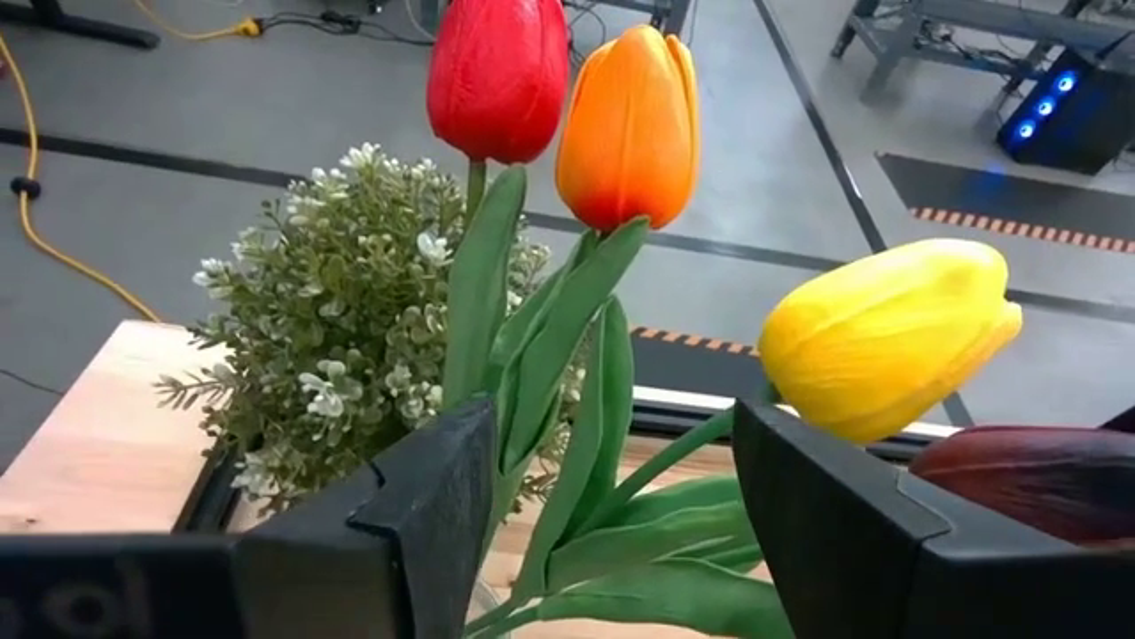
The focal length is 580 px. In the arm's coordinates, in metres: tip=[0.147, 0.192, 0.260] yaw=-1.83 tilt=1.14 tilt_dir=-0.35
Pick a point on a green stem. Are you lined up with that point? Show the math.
Green stem: pixel (479, 169)
Where the gripper would land if lowered straight down: (550, 578)
Error right in the picture ≈ -0.037 m
Error up in the picture ≈ 0.068 m
Picture right, in the arm's axes = (cos(yaw), sin(yaw)) = (cos(-1.83), sin(-1.83)) = (-0.256, -0.967)
Picture up, in the arm's axes = (-sin(yaw), cos(yaw)) = (0.967, -0.256)
Move = error right × picture right + error up × picture up = -0.037 × (-0.256, -0.967) + 0.068 × (0.967, -0.256) = (0.075, 0.018) m
Target = tip + move = (0.147, 0.192) + (0.075, 0.018) = (0.222, 0.210) m
Distance to move = √(0.075² + 0.018²) = 0.077 m
Lined up (within 0.02 m)? 0.077 ≥ 0.02, so no
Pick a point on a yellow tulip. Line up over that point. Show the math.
Yellow tulip: pixel (892, 327)
Where the gripper would land if lowered straight down: (550, 578)
Error right in the picture ≈ 0.041 m
Error up in the picture ≈ 0.007 m
Picture right, in the arm's axes = (cos(yaw), sin(yaw)) = (cos(-1.83), sin(-1.83)) = (-0.256, -0.967)
Picture up, in the arm's axes = (-sin(yaw), cos(yaw)) = (0.967, -0.256)
Move = error right × picture right + error up × picture up = 0.041 × (-0.256, -0.967) + 0.007 × (0.967, -0.256) = (-0.004, -0.041) m
Target = tip + move = (0.147, 0.192) + (-0.004, -0.041) = (0.143, 0.151) m
Distance to move = √((-0.004)² + (-0.041)²) = 0.041 m
Lined up before moving (within 0.02 m)? 0.041 ≥ 0.02, so no
